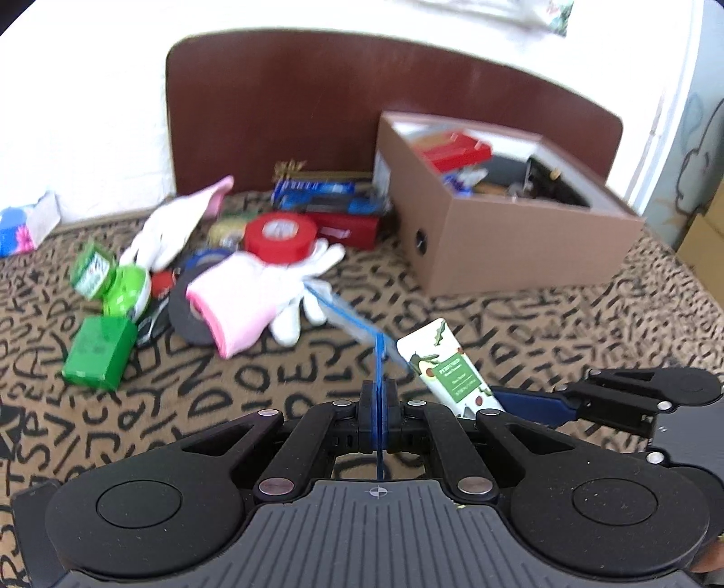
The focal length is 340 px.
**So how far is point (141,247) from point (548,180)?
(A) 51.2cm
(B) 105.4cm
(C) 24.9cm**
(A)

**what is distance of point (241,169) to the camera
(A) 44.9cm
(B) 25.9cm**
(A)

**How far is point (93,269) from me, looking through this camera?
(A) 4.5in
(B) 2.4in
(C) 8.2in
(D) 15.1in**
(C)

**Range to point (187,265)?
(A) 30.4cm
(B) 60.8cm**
(A)

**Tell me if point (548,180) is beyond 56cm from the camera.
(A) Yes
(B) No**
(B)

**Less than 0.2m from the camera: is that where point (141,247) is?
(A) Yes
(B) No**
(B)

